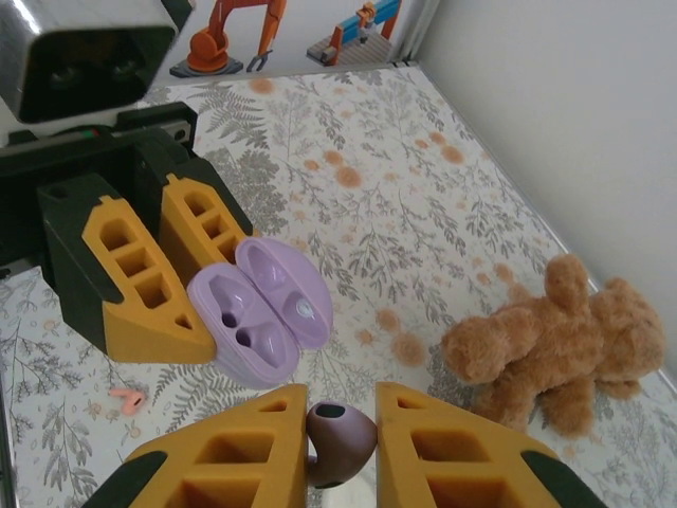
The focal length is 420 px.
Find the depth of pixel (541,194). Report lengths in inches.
27.9 in
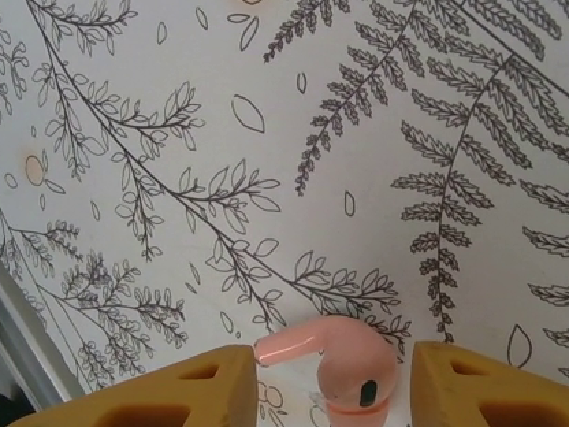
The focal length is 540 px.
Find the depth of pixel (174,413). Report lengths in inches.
2.9 in
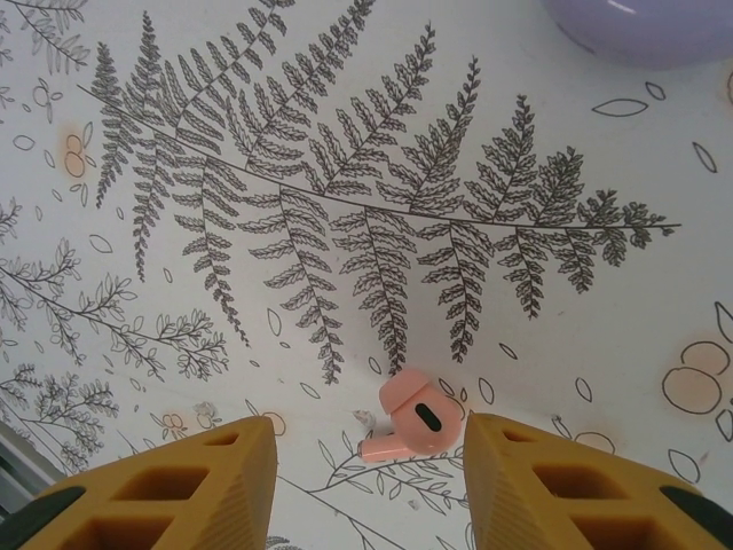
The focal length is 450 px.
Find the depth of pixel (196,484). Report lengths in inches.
2.8 in
